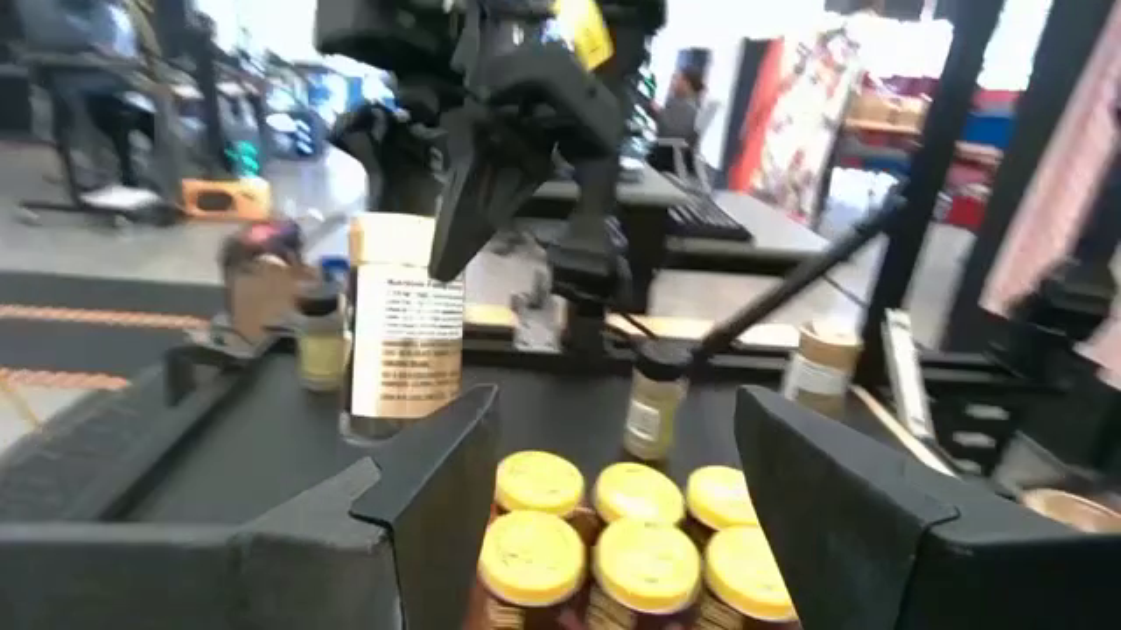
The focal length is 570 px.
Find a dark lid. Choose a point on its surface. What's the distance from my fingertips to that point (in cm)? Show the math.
Where the fingertips would meet: at (617, 420), depth ≈ 11.0 cm
Dark lid: at (662, 357), depth ≈ 50.0 cm
Ahead = object depth - fingertip depth = 50.0 - 11.0 = 39.0 cm
Right of the fingertips ≈ 7.6 cm
Down from the fingertips ≈ 1.3 cm
Straight-line distance = sqrt(ahead^2 + right^2 + down^2) = sqrt(39.0^2 + 7.6^2 + 1.3^2) = 39.8 cm
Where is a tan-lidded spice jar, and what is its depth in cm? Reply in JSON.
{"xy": [745, 602], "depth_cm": 26.6}
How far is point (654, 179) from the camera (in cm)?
112.8
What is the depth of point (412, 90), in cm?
29.6
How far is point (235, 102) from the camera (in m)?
4.128
